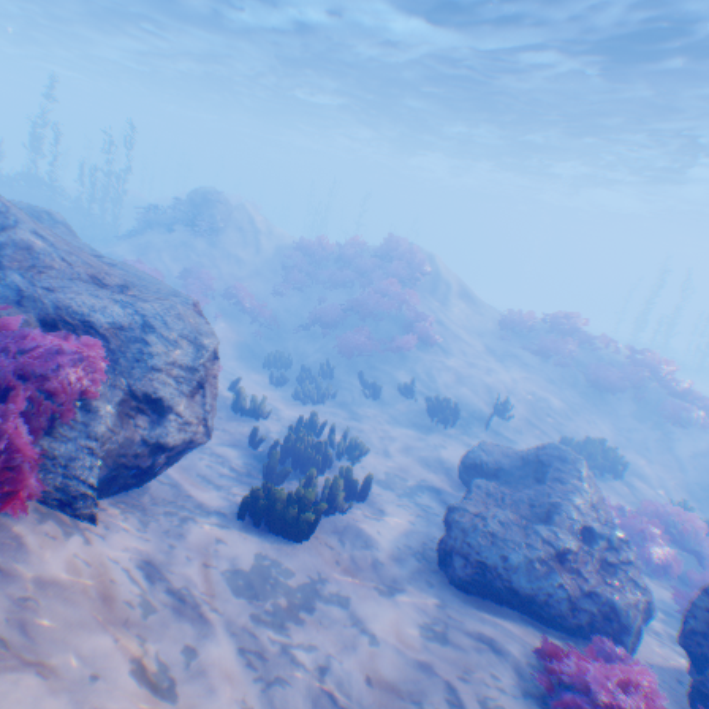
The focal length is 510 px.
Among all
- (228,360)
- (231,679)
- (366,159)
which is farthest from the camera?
(366,159)

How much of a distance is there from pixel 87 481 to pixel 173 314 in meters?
2.88

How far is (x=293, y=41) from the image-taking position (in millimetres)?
23936

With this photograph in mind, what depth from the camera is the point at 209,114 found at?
55.9 m

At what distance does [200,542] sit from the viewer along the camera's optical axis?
6.30m

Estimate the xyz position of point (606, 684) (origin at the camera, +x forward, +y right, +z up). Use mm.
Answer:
(5256, 2322, -3048)

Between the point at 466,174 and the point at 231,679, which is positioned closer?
the point at 231,679

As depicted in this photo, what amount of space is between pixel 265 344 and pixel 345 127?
1250 inches

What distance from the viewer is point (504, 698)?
5110 millimetres

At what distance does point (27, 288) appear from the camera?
6139 mm

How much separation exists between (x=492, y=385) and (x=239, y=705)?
48.6 ft

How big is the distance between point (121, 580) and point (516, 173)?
50784 mm

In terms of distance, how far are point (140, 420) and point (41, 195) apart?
29.3 m

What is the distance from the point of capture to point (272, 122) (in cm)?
5111

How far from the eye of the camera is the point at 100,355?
18.9ft

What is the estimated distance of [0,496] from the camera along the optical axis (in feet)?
14.0

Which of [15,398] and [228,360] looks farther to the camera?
[228,360]

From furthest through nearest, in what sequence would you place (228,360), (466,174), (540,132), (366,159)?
(366,159) > (466,174) > (540,132) > (228,360)

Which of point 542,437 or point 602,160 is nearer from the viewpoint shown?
point 542,437

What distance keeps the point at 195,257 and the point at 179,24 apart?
13681 millimetres

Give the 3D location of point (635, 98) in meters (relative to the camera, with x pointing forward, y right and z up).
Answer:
(22.08, 12.01, 11.12)

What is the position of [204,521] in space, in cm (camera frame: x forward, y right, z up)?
(687, -204, -221)

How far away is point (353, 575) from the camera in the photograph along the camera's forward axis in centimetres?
695
